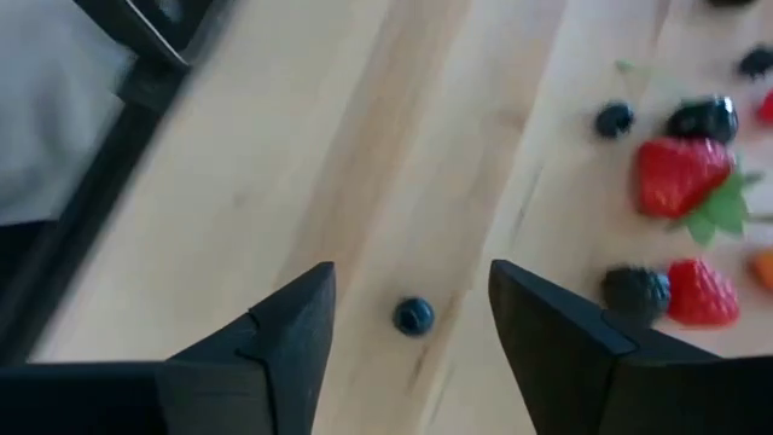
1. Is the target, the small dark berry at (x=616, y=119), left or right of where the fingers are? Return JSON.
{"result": "right"}
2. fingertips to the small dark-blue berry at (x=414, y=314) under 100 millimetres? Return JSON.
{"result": true}
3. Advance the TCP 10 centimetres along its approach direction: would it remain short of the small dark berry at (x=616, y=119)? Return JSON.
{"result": false}
